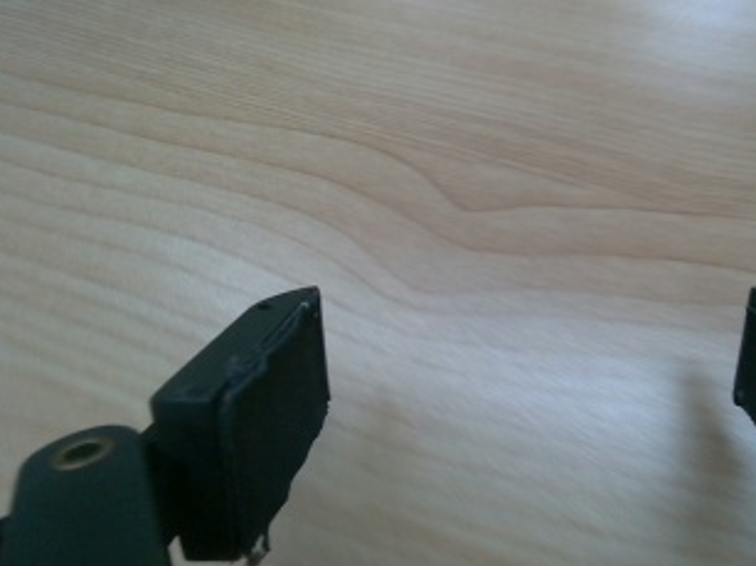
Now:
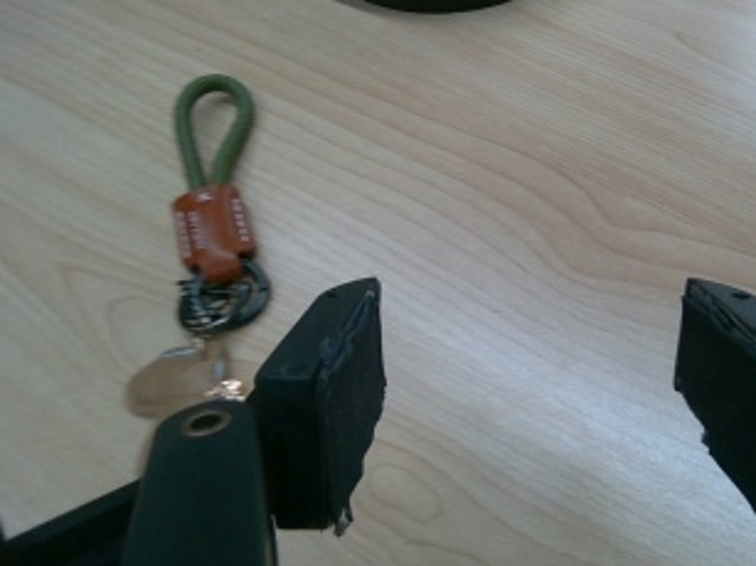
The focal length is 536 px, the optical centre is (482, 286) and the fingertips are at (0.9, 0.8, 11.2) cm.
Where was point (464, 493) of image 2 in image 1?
out of view
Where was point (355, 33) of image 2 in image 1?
[86, 18]
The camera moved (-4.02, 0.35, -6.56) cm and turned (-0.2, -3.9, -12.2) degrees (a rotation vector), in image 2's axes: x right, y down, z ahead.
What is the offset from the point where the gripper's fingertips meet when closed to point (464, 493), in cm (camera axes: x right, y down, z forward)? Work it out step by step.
Match in image 1: out of view, so can't triangulate
Estimated depth ≈ 16.4 cm
Right of the camera = (x - centre x) × depth / focal length = (464 - 482) × 16.4 / 536 = -0.6 cm
Down from the camera = (y - centre y) × depth / focal length = (493 - 286) × 16.4 / 536 = 6.3 cm
From the fingertips = (right, down, depth) - fingertips = (-0.6, 6.3, 16.4) - (0.9, 0.8, 11.2) = (-1.5, 5.5, 5.2) cm
Would the fingertips close on that exact spot? no
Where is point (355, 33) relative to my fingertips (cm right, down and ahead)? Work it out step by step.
Match in image 1: (86, 18)
Lens distortion: small
Without the rotation = (86, 18) rotated by (0.2, 3.9, 12.2) degrees = (201, -44)
Shift in x = 201 - 355 = -154 px
Pixels from centre = 201 - 482 = -281 px
Depth = (focal length × move right - pixels from centre × move ahead) / shift = (536 × (-4.02) - (-281) × (-6.56)) / (-154) = (-2154.72 - 1843.36) / (-154) = -3998.08 / (-154) = 26.0 cm
Right of the camera ≈ -6.2 cm
Down from the camera ≈ -12.4 cm
From the fingertips = (right, down, depth) - fingertips = (-6.2, -12.4, 26.0) - (0.9, 0.8, 11.2) = (-7.1, -13.2, 14.8) cm
Would the fingertips close on that exact spot? no
